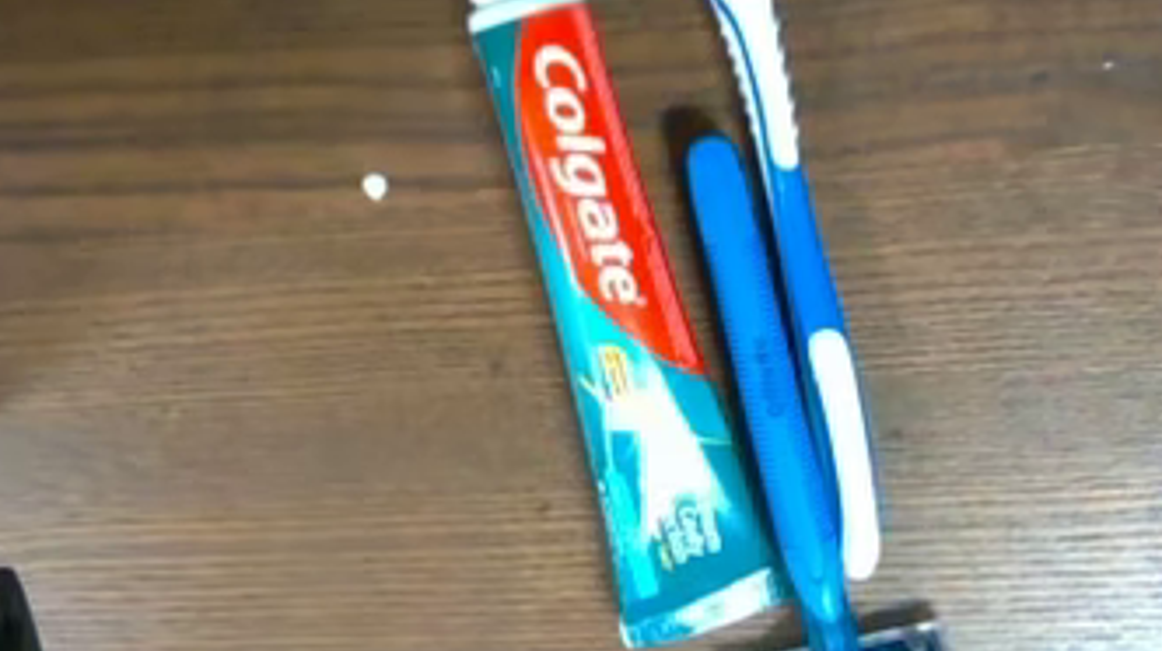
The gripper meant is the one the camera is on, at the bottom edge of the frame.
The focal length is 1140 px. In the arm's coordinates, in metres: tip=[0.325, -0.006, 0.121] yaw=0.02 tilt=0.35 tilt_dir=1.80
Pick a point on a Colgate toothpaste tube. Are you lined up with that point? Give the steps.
Colgate toothpaste tube: at (600, 309)
Going straight down, the gripper lands at: (633, 355)
Offset right in the image ≈ -0.007 m
Offset up in the image ≈ 0.008 m
Image right, in the arm's axes = (cos(yaw), sin(yaw)) = (cos(0.02), sin(0.02)) = (1.000, 0.020)
Image up, in the arm's axes = (-sin(yaw), cos(yaw)) = (-0.020, 1.000)
Move = offset right * image right + offset up * image up = -0.007 * (1.000, 0.020) + 0.008 * (-0.020, 1.000) = (-0.007, 0.008) m
Goal = tip + move = (0.325, -0.006) + (-0.007, 0.008) = (0.318, 0.002) m
Length of the move = sqrt((-0.007)^2 + 0.008^2) = 0.011 m
Lined up (within 0.02 m)? 0.011 < 0.02, so yes
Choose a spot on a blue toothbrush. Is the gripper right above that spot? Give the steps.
Blue toothbrush: at (750, 47)
Going straight down, the gripper lands at: (633, 355)
Offset right in the image ≈ 0.020 m
Offset up in the image ≈ 0.056 m
Image right, in the arm's axes = (cos(yaw), sin(yaw)) = (cos(0.02), sin(0.02)) = (1.000, 0.020)
Image up, in the arm's axes = (-sin(yaw), cos(yaw)) = (-0.020, 1.000)
Move = offset right * image right + offset up * image up = 0.020 * (1.000, 0.020) + 0.056 * (-0.020, 1.000) = (0.019, 0.056) m
Goal = tip + move = (0.325, -0.006) + (0.019, 0.056) = (0.344, 0.050) m
Length of the move = sqrt(0.019^2 + 0.056^2) = 0.059 m
Lined up (within 0.02 m)? 0.059 >= 0.02, so no
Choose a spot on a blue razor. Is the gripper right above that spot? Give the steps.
Blue razor: at (775, 467)
Going straight down, the gripper lands at: (633, 355)
Offset right in the image ≈ 0.026 m
Offset up in the image ≈ -0.022 m
Image right, in the arm's axes = (cos(yaw), sin(yaw)) = (cos(0.02), sin(0.02)) = (1.000, 0.020)
Image up, in the arm's axes = (-sin(yaw), cos(yaw)) = (-0.020, 1.000)
Move = offset right * image right + offset up * image up = 0.026 * (1.000, 0.020) + (-0.022) * (-0.020, 1.000) = (0.026, -0.021) m
Goal = tip + move = (0.325, -0.006) + (0.026, -0.021) = (0.351, -0.027) m
Length of the move = sqrt(0.026^2 + (-0.021)^2) = 0.033 m
Lined up (within 0.02 m)? 0.033 >= 0.02, so no
